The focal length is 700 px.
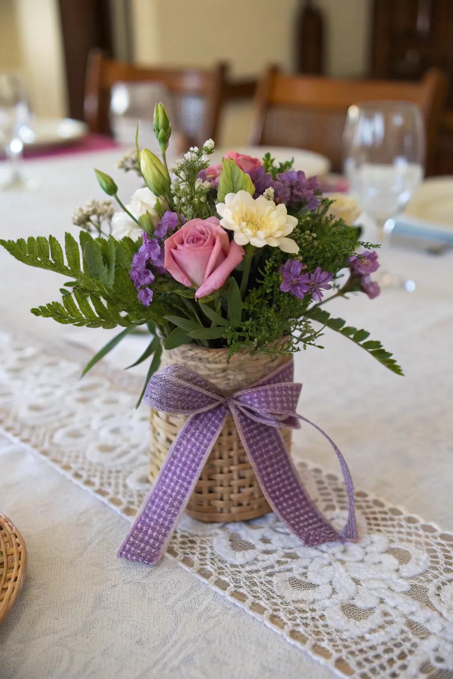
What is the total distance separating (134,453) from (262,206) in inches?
11.9

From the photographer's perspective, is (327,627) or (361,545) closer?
(327,627)

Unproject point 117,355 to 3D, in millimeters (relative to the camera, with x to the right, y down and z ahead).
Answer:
(-133, 19, 854)

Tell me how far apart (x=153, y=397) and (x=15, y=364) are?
381mm

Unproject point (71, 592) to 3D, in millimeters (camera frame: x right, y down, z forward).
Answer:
(-107, 174, 483)

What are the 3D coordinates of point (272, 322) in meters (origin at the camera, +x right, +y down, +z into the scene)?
(0.03, -0.01, 0.47)

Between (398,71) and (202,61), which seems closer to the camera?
(202,61)

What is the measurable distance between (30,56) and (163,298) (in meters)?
2.97

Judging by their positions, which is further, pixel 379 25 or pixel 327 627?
pixel 379 25

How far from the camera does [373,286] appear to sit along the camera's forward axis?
548mm

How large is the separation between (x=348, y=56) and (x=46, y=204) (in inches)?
132

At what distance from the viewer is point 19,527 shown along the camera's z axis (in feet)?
1.82

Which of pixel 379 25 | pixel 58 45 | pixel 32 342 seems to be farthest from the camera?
pixel 379 25

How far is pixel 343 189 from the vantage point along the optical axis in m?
1.29

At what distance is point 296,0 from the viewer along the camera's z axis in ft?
12.2

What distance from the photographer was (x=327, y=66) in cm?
407

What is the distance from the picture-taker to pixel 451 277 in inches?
40.6

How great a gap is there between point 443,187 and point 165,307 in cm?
96

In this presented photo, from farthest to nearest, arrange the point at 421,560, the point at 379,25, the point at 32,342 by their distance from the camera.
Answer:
the point at 379,25 → the point at 32,342 → the point at 421,560

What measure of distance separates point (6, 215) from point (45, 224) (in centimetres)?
11

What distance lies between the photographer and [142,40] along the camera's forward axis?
9.95 feet

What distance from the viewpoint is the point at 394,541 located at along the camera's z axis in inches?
21.0

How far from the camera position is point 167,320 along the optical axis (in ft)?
1.70
